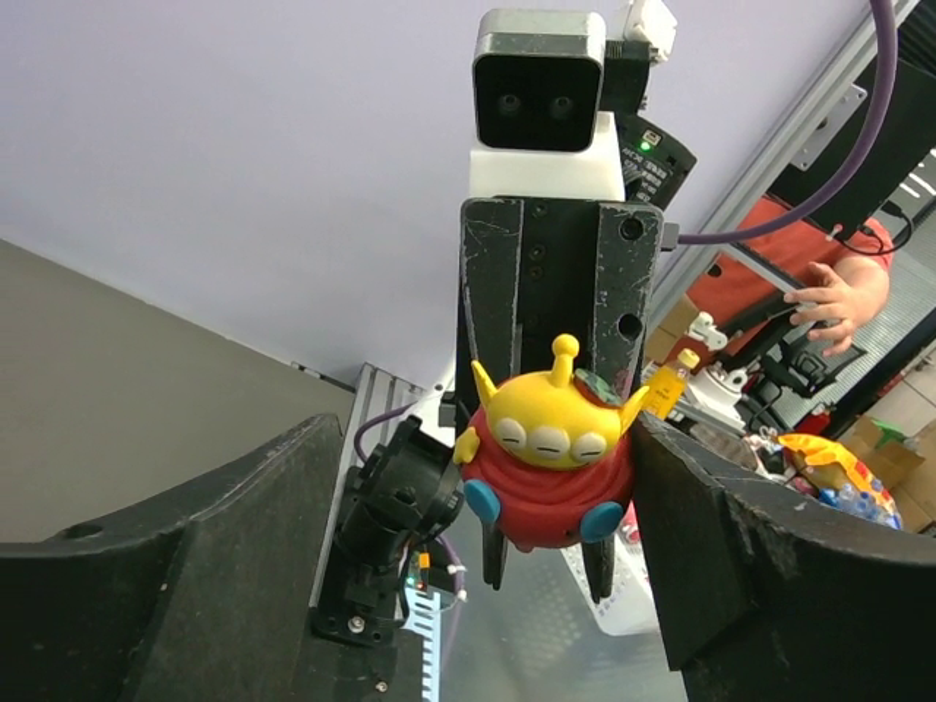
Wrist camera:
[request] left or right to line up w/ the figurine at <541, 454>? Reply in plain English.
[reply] The figurine at <541, 454> is positioned to the gripper's right.
